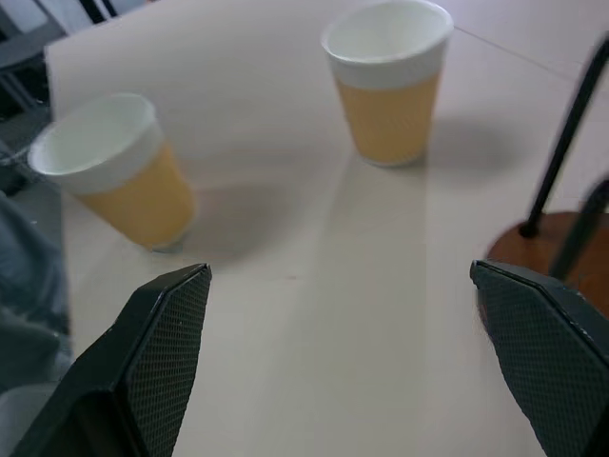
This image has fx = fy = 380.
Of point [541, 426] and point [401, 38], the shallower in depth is point [541, 426].
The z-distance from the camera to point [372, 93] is 23.0 cm.
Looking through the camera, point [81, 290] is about 26.0 cm away.
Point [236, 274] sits 24.1 cm from the camera.
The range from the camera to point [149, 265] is 26.3 cm.
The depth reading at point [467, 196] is 23.9 cm.
